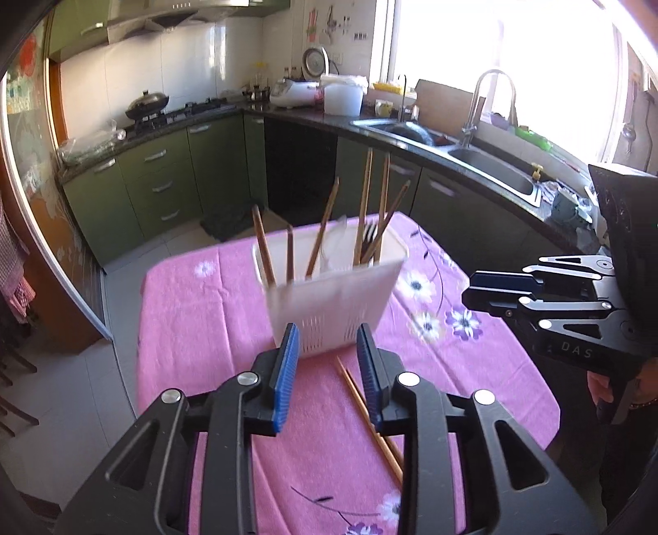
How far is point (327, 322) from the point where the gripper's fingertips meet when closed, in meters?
0.14

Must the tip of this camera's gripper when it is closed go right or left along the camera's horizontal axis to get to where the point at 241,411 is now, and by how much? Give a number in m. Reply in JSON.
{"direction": "left", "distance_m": 0.026}

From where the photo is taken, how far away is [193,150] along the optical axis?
1315 mm

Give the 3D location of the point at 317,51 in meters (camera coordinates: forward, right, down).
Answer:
(1.091, -0.053, -1.298)

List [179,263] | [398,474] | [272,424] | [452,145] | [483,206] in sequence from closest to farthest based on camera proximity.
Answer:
[272,424], [398,474], [179,263], [483,206], [452,145]

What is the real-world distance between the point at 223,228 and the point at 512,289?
1.78m

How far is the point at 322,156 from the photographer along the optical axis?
1.08 meters

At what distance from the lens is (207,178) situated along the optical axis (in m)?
1.52

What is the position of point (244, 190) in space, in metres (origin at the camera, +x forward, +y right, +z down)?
(1.802, -0.624, -0.607)

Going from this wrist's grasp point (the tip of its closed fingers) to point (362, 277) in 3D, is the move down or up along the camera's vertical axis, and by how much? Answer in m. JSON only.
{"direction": "up", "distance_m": 0.028}

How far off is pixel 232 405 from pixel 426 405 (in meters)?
0.06

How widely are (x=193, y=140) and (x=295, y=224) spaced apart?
875 millimetres

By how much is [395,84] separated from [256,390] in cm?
159.3

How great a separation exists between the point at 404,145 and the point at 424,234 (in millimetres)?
438

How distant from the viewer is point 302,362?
31.4 centimetres

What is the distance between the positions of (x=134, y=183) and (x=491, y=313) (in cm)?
171.4

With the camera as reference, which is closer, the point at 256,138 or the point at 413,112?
the point at 413,112

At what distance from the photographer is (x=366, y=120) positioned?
3.378ft

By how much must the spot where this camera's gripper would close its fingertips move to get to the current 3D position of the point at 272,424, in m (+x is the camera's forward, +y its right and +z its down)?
(-0.065, -0.016, 0.012)

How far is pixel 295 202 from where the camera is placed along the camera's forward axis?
4.742ft

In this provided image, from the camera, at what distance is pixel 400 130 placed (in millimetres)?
935

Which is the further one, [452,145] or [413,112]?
[413,112]

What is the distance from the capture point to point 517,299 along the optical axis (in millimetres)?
133

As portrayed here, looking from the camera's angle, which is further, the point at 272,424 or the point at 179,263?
the point at 179,263

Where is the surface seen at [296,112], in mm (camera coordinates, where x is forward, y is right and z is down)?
(1140, -159, -824)

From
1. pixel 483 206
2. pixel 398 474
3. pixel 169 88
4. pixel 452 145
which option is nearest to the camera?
pixel 398 474

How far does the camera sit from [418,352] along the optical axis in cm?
33.1
